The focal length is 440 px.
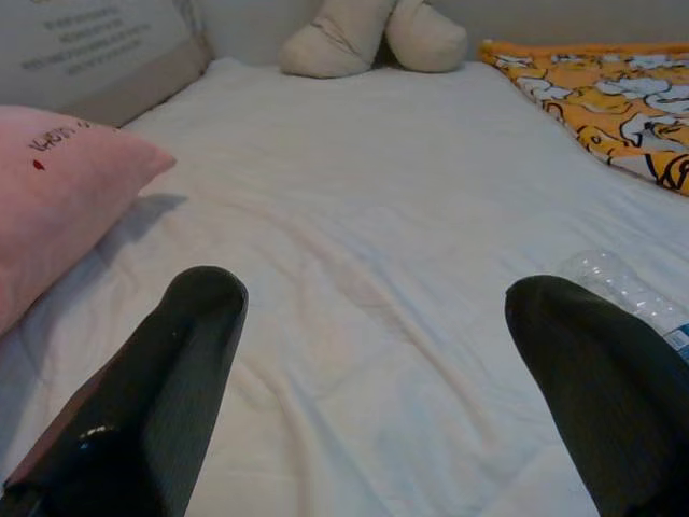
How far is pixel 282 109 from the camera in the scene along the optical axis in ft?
2.81

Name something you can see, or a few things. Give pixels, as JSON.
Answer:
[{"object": "water bottle", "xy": [624, 292]}]

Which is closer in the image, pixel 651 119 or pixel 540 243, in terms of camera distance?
pixel 540 243

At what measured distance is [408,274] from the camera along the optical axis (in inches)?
16.83

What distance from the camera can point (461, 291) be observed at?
0.41 metres

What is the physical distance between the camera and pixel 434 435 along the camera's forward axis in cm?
29.5

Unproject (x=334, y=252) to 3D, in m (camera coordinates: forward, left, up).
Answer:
(0.459, 0.016, 0.007)

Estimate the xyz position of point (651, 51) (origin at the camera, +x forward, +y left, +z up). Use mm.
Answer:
(1134, -781, 539)

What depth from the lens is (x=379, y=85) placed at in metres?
0.98

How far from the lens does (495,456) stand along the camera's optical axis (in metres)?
0.28

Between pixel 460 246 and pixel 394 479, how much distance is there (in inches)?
10.32

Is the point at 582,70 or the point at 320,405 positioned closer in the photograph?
the point at 320,405

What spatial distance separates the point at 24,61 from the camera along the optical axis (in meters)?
0.60

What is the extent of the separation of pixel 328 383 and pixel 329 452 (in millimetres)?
52

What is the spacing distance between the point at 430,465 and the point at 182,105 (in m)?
0.86

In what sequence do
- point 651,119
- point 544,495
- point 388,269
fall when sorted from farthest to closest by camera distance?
point 651,119, point 388,269, point 544,495

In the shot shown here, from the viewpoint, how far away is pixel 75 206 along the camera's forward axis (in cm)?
38.2

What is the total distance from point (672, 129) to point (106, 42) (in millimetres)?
951
